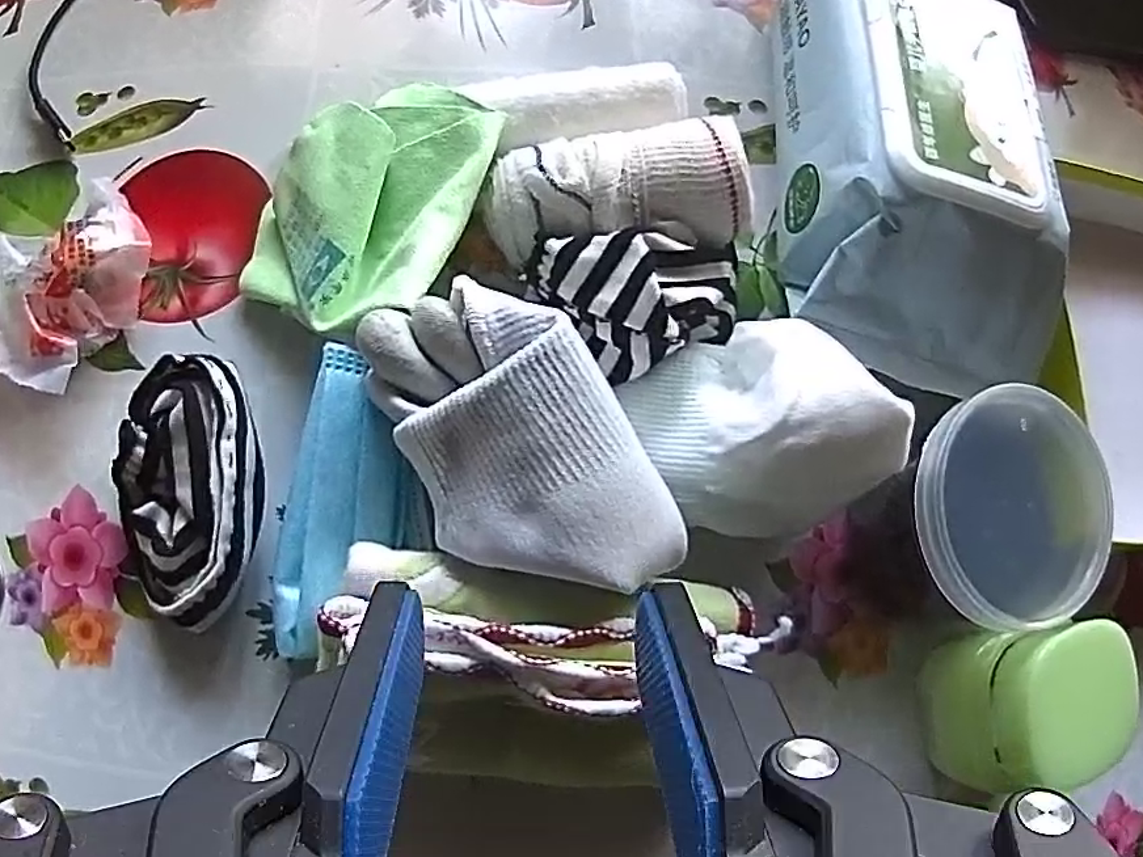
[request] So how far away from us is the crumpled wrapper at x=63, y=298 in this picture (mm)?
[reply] 229
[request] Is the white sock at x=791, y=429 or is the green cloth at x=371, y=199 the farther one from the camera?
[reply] green cloth
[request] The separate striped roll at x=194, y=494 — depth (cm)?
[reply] 20.9
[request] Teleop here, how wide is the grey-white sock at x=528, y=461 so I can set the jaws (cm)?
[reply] 5.1
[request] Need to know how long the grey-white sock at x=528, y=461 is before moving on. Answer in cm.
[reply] 7.7
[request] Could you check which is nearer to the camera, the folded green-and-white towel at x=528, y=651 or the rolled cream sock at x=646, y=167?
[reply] folded green-and-white towel
